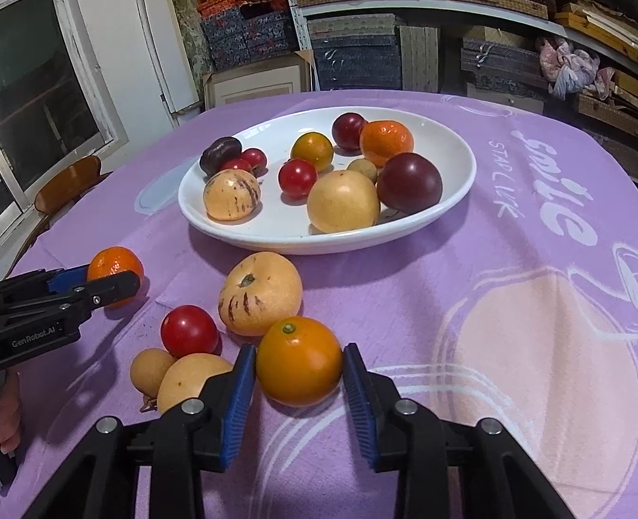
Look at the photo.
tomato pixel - (x=189, y=331)
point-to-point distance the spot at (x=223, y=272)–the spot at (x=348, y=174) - 0.11 m
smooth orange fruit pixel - (x=298, y=361)
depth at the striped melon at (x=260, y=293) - 0.13 m
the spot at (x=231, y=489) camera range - 0.09 m
